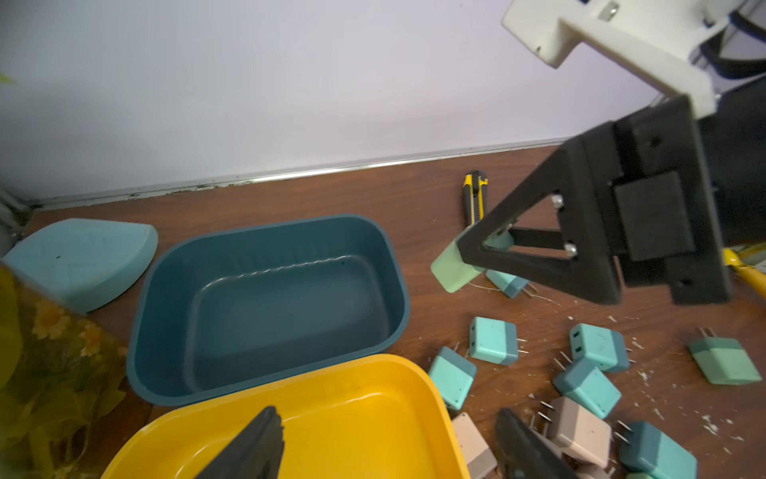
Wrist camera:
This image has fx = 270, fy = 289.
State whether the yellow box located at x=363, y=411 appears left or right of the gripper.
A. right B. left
B.
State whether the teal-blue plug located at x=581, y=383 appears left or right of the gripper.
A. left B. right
B.
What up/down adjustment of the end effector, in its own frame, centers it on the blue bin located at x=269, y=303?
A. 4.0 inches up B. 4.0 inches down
B.
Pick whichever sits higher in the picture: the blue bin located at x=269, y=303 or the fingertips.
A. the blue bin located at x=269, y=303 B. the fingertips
A.
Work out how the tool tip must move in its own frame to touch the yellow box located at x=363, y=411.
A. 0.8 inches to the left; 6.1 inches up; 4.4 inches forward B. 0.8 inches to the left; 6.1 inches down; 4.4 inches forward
B.
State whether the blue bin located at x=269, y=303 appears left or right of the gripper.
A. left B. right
A.
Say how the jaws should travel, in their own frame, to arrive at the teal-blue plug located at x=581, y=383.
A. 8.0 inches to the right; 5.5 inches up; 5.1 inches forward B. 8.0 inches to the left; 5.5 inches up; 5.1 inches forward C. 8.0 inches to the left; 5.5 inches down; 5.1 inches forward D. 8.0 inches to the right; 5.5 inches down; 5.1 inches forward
D.
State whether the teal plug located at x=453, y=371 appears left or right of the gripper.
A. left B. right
B.
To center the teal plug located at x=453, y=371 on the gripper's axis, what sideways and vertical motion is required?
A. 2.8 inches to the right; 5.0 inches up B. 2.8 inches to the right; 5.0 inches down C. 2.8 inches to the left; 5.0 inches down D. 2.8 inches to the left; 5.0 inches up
B.
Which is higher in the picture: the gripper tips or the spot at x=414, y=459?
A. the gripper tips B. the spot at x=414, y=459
A.
